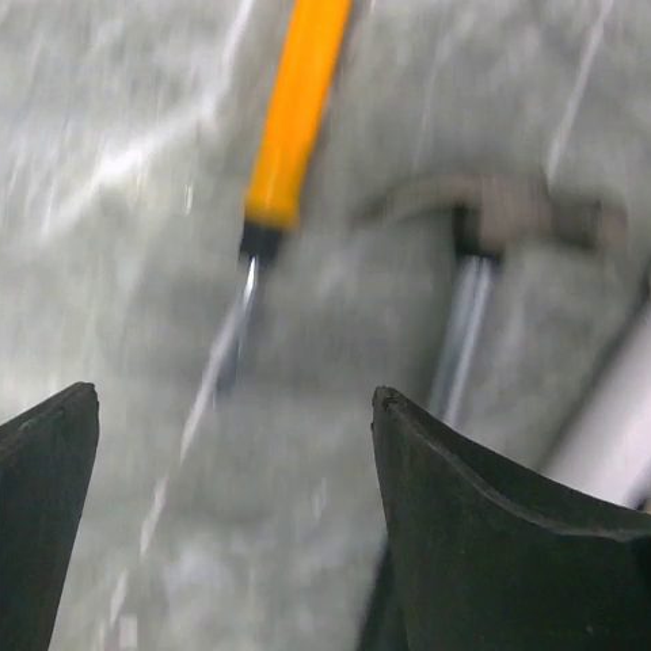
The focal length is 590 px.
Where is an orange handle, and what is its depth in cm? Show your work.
Pixel: (286, 149)
Opposite edges: (271, 104), (321, 117)
Size in the image = √((321 - 271)² + (117 - 104)²) = 52 px
True size ≈ 1.5 cm
Depth = focal length · true size / size in the image = 590 · 1.5 / 52 = 17.0 cm
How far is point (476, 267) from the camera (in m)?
0.187
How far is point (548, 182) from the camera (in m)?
0.191
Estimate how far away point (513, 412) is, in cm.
20.8
